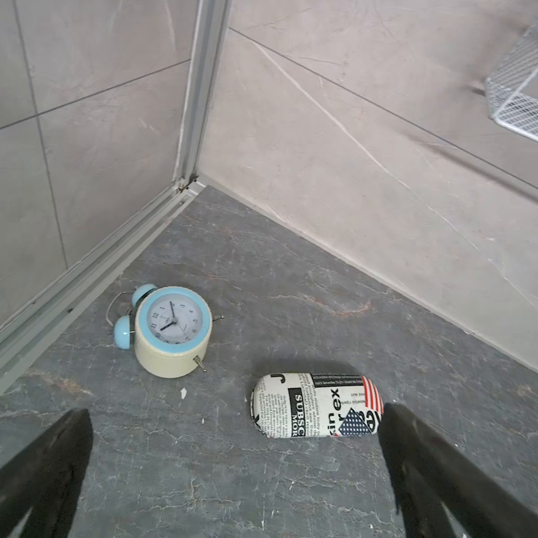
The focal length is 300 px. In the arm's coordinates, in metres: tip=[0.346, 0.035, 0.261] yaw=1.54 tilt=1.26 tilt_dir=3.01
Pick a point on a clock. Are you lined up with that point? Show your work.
Clock: at (172, 316)
Where the gripper would land if it went straight down: (155, 519)
Gap right in the image ≈ -0.016 m (measured parallel to the ground, though from here the point appears right of the landing spot)
Gap up in the image ≈ 0.160 m
Image right, in the arm's axes = (cos(yaw), sin(yaw)) = (cos(1.54), sin(1.54)) = (0.031, 1.000)
Image up, in the arm's axes = (-sin(yaw), cos(yaw)) = (-1.000, 0.031)
Move = gap right × image right + gap up × image up = -0.016 × (0.031, 1.000) + 0.160 × (-1.000, 0.031) = (-0.160, -0.011) m
Goal = tip + move = (0.346, 0.035) + (-0.160, -0.011) = (0.186, 0.024) m
Length of the move = √((-0.160)² + (-0.011)²) = 0.160 m
Lined up (within 0.02 m)? 0.160 ≥ 0.02, so no
